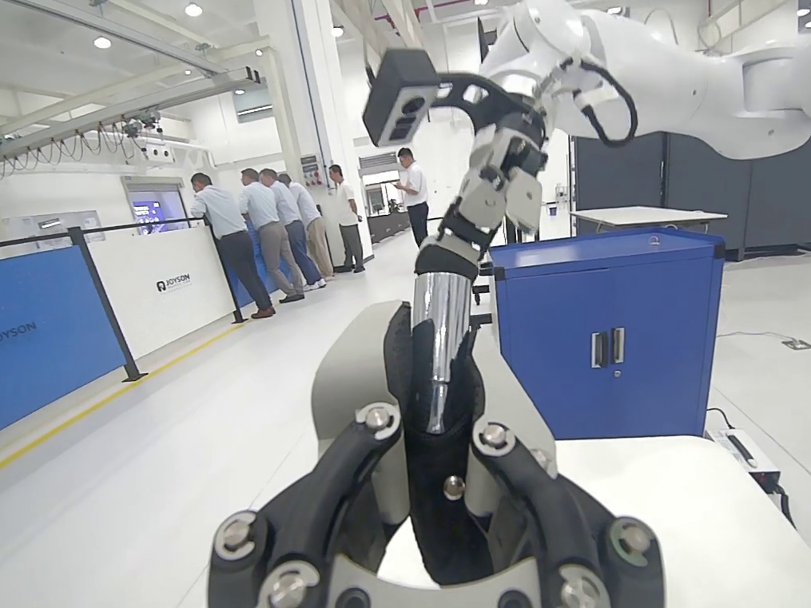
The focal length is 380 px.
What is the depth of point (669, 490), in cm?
50.0
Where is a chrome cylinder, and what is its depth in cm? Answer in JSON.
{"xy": [443, 296], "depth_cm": 11.8}
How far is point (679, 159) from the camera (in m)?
3.68
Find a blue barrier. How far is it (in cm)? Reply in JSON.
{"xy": [30, 331], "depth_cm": 218.9}
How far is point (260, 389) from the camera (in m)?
2.44
